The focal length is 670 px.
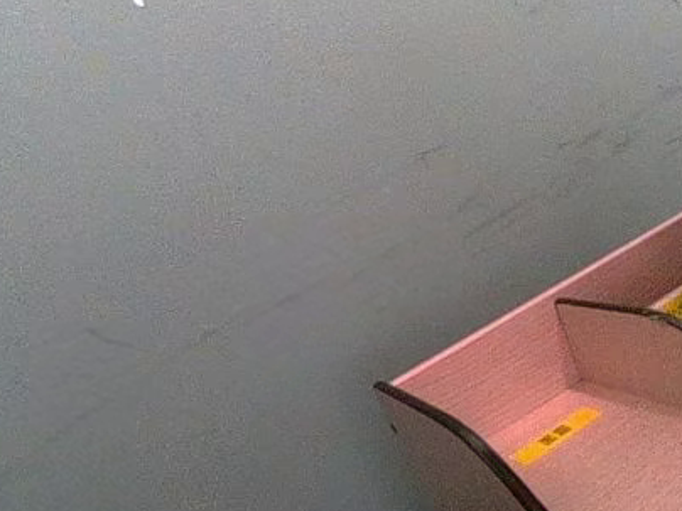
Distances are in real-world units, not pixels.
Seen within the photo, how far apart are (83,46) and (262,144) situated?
105mm

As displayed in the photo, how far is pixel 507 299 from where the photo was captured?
464 millimetres

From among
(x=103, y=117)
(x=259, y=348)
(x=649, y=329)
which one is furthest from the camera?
(x=259, y=348)

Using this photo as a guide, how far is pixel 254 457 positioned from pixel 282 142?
192 mm

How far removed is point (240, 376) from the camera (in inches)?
15.67

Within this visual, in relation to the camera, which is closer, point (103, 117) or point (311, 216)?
point (103, 117)

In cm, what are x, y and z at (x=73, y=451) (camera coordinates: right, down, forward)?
(-14.9, 10.9, 36.8)

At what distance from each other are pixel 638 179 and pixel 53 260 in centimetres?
40.1

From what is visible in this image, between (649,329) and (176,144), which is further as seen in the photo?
(176,144)

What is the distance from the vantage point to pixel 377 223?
418 millimetres

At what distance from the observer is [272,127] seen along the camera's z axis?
0.388 m

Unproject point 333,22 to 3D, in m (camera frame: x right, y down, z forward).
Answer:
(-0.004, -0.135, 0.393)

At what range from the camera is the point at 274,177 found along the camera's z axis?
15.42 inches

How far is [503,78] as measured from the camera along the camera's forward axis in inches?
17.18

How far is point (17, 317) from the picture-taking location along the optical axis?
35.1 cm

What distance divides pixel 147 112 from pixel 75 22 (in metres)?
0.056

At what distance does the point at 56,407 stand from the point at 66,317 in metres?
0.050

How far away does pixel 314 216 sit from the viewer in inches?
15.87

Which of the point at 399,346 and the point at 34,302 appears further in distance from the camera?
the point at 399,346

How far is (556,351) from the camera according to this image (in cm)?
37.6

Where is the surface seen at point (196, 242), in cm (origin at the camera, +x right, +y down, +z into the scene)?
(-8.2, -0.7, 38.0)

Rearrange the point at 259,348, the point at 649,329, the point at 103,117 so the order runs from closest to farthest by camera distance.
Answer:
1. the point at 649,329
2. the point at 103,117
3. the point at 259,348

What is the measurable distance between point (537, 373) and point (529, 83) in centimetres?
19.5
